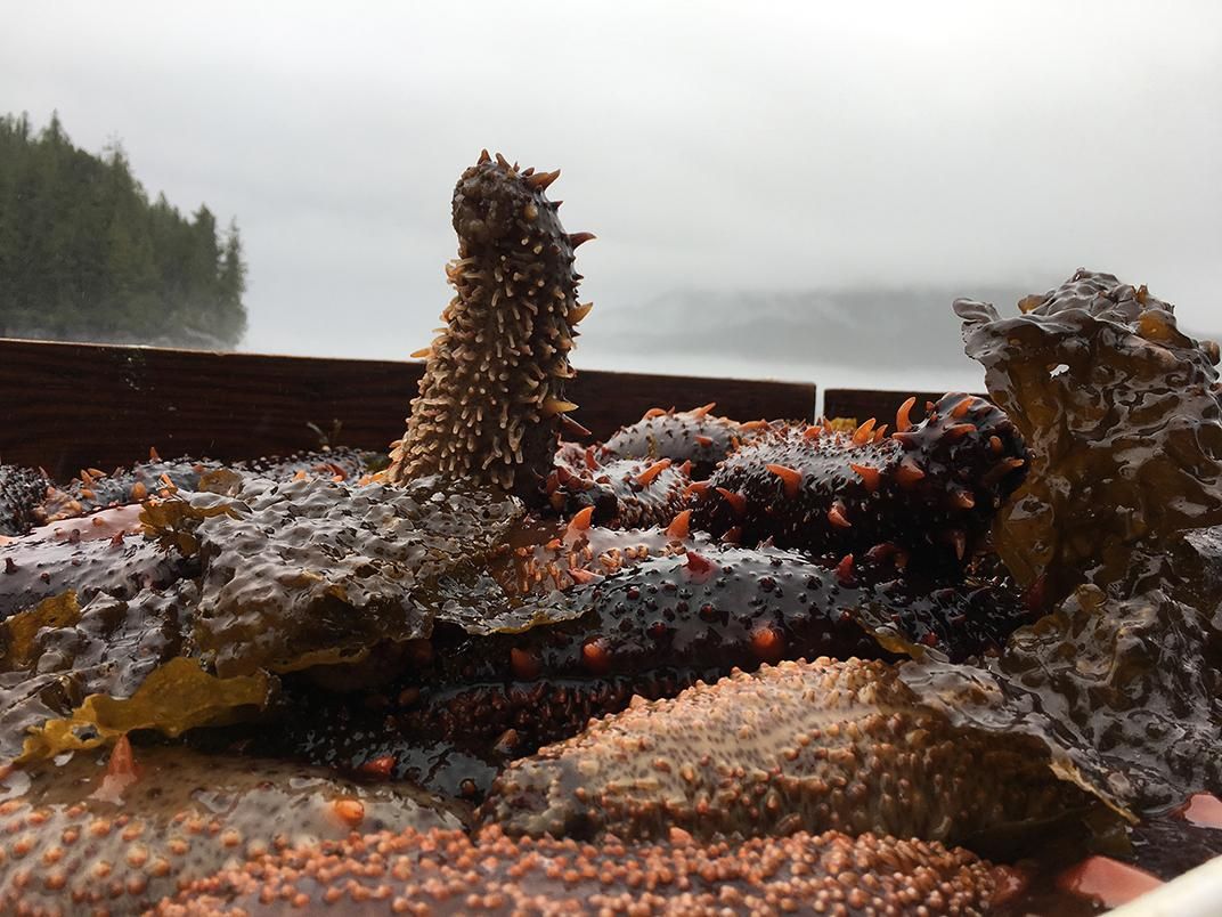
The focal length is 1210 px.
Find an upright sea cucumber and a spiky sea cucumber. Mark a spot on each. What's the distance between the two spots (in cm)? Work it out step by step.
Upright sea cucumber: at (497, 339), depth: about 66.2 cm
Spiky sea cucumber: at (781, 765), depth: about 45.4 cm
Difference across the image: about 21.9 cm
Depth difference = 66.2 - 45.4 = 20.8 cm
Total distance = sqrt(difference across the image^2 + depth difference^2) = sqrt(21.9^2 + 20.8^2) = 30.2 cm
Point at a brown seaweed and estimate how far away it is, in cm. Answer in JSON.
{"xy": [335, 569], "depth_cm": 49.7}
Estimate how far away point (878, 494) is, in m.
0.591
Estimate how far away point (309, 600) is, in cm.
48.0
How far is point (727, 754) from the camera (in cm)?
45.5
